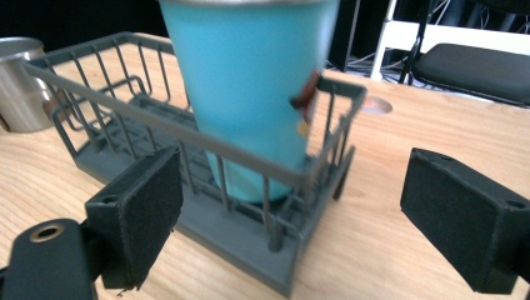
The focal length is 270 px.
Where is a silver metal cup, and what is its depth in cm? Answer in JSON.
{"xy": [24, 93], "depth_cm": 28.4}
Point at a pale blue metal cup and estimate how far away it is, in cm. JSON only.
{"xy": [250, 44], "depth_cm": 10.2}
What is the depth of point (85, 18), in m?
1.15
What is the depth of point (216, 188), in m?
0.19
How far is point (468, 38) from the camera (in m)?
1.35
